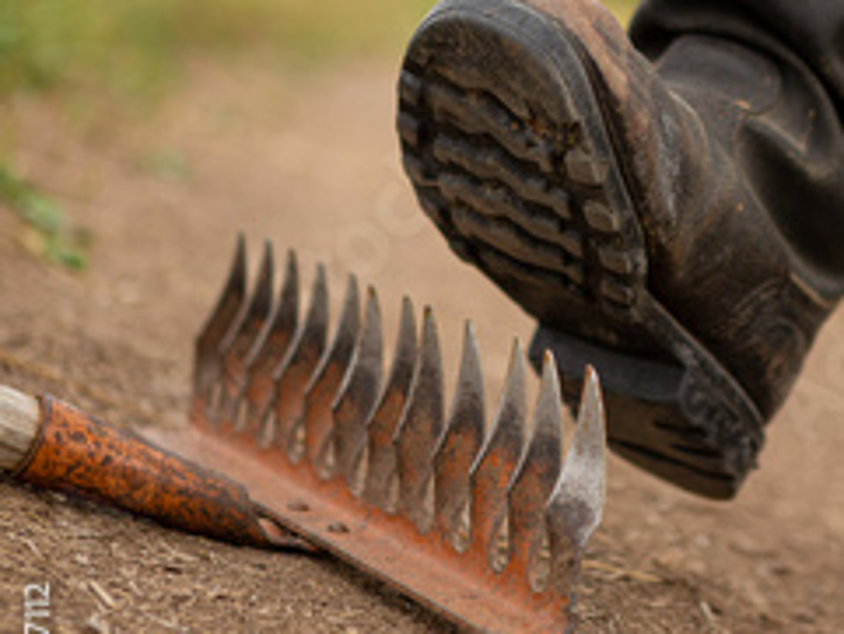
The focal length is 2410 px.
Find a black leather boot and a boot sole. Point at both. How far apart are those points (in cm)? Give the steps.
Black leather boot: at (744, 47), depth ≈ 105.5 cm
Boot sole: at (562, 232), depth ≈ 95.5 cm
Difference in the image plane ≈ 10.9 cm
Depth difference = 105.5 - 95.5 = 10.0 cm
Distance = √(difference in the image plane² + depth difference²) = √(10.9² + 10.0²) = 14.8 cm
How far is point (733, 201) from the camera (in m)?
1.000
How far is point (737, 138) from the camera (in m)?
1.016
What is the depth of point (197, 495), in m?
0.951
